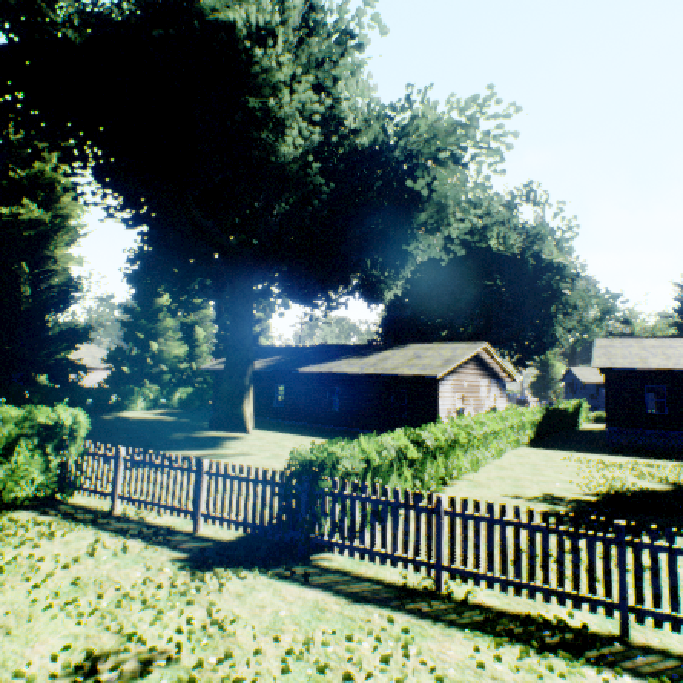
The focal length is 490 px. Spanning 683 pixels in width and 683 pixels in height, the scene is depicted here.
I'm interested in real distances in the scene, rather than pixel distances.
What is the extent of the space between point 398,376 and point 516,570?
22.0 meters

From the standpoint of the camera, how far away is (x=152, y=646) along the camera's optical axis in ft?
19.6

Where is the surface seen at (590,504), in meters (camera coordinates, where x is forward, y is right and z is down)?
(13.83, 6.92, 4.43)

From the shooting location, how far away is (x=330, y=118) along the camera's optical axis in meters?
22.5

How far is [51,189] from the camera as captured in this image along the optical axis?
133 ft

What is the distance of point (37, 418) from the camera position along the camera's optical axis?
11391mm

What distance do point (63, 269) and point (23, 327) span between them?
5.62 m

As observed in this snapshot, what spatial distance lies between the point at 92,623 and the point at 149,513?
509 cm

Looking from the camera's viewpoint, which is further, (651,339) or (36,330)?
(36,330)

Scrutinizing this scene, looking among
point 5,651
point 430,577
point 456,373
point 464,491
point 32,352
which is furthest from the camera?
point 32,352

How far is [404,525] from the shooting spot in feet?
27.1

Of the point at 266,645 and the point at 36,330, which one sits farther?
the point at 36,330

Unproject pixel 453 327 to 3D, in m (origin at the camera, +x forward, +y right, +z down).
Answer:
(47.33, 10.97, -1.55)

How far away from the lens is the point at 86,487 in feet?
39.7

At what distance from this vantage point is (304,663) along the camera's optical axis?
580 cm

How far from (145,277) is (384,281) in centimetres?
1693

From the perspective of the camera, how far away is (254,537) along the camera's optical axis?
32.9 ft

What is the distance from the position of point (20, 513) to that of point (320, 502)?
6.83 metres

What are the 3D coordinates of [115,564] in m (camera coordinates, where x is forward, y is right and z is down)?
(8.50, -3.64, 3.56)

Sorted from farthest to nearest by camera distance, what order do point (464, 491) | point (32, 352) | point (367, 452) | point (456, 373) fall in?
point (32, 352) > point (456, 373) > point (464, 491) > point (367, 452)

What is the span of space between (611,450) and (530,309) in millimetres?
18418

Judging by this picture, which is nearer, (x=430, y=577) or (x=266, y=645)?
(x=266, y=645)

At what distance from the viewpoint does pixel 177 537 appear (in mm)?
9886
